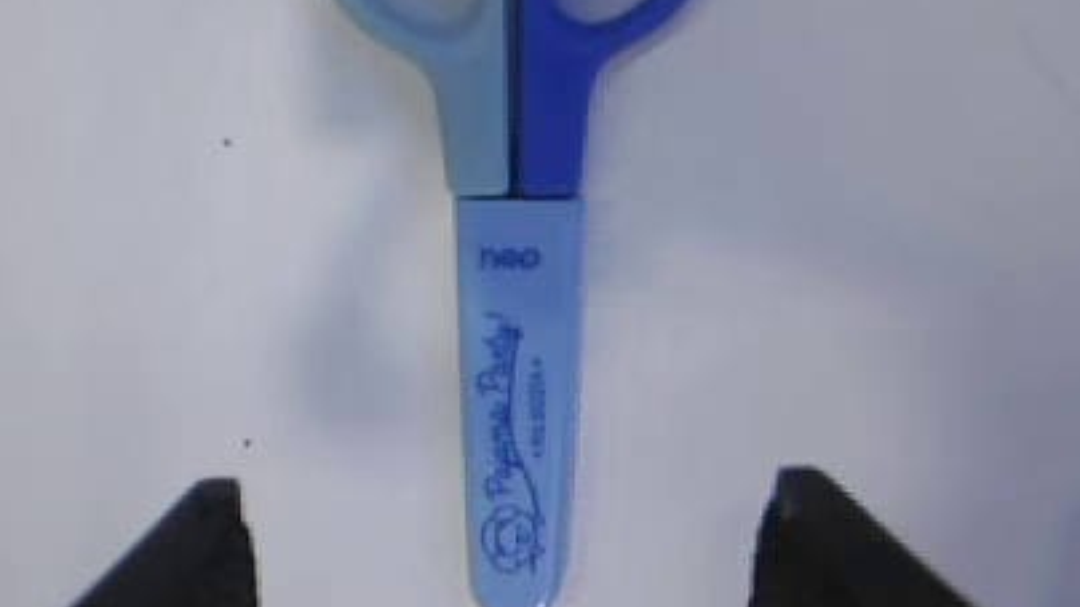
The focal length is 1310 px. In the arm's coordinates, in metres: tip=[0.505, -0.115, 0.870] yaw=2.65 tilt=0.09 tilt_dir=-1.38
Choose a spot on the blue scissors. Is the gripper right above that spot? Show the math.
Blue scissors: at (511, 70)
Where the gripper would land: (513, 235)
Offset right in the picture ~ -0.001 m
Offset up in the picture ~ 0.022 m
Picture right, in the arm's axes = (cos(yaw), sin(yaw)) = (cos(2.65), sin(2.65)) = (-0.882, 0.472)
Picture up, in the arm's axes = (-sin(yaw), cos(yaw)) = (-0.472, -0.882)
Move = offset right * picture right + offset up * picture up = -0.001 * (-0.882, 0.472) + 0.022 * (-0.472, -0.882) = (-0.010, -0.020) m
Target = tip + move = (0.505, -0.115) + (-0.010, -0.020) = (0.495, -0.135) m
Length of the move = sqrt((-0.010)**2 + (-0.020)**2) = 0.022 m
Lined up (within 0.02 m)? 0.022 >= 0.02, so no
